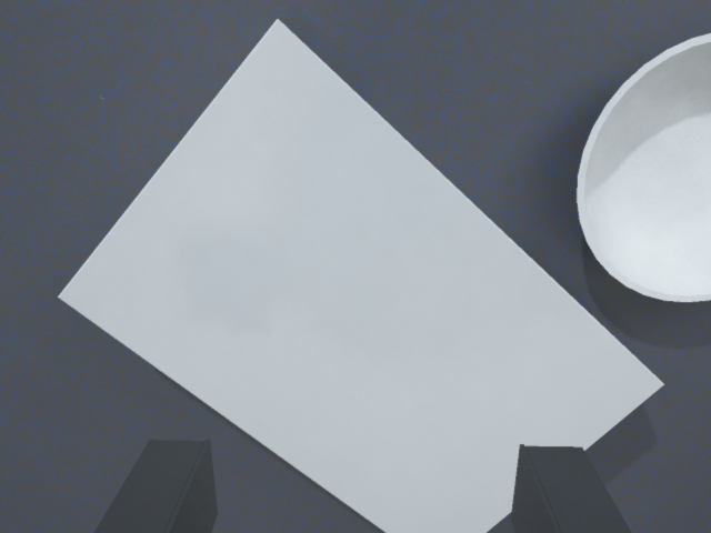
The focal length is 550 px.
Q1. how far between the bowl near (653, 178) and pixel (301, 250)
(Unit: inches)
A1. 6.4

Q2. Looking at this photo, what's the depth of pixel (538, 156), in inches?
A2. 9.8

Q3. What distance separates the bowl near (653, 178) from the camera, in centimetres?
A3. 24.9

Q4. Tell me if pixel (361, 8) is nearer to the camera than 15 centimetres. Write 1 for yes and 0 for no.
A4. 0

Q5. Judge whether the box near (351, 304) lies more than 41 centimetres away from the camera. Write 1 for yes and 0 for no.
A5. 0

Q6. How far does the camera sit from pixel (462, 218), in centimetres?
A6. 21.2

